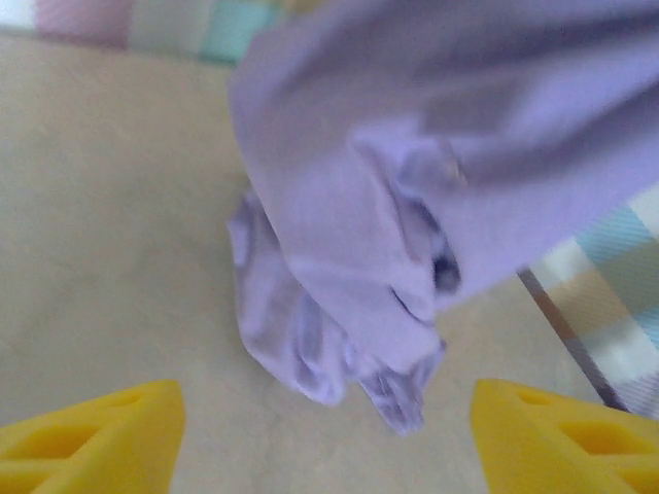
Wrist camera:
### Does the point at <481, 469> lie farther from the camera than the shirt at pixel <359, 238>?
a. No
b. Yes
b

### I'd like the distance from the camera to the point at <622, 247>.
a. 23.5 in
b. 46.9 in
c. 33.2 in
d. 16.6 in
a

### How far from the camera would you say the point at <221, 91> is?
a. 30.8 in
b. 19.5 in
b

